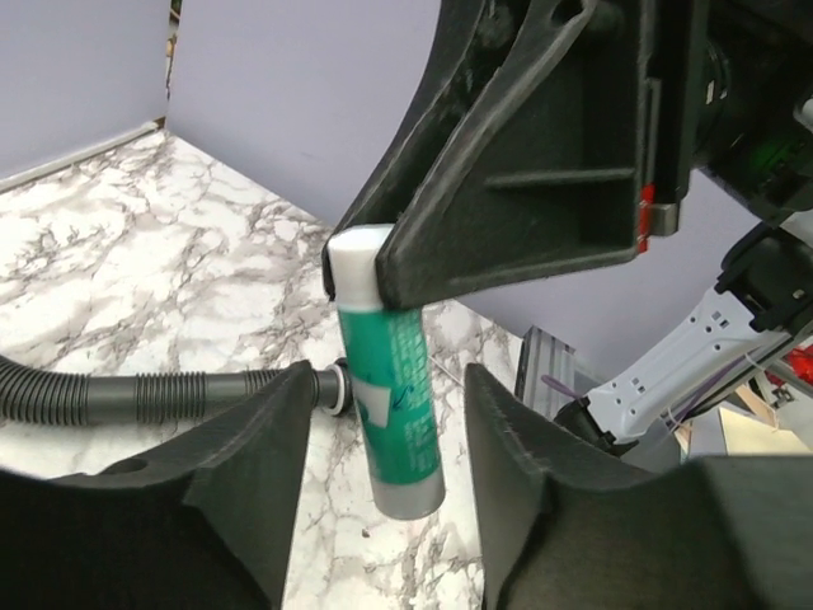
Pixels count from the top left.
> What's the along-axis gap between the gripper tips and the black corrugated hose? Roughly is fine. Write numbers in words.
Thirteen centimetres
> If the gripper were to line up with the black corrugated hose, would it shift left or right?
Left
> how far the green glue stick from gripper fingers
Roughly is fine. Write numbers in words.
Four centimetres
